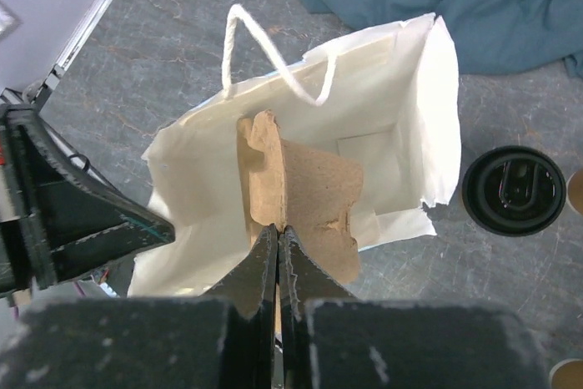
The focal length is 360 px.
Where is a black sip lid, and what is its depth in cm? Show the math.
Location: (514, 189)
Edges: (514, 146), (514, 235)
Size in pixels = 235 - 146 = 89 px
Actual size ~ 8.5 cm
Distance = focal length * actual size / size in pixels = 360 * 8.5 / 89 = 34.4 cm
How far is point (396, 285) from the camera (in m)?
0.46
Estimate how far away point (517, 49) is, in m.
0.42
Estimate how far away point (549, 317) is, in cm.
41.3
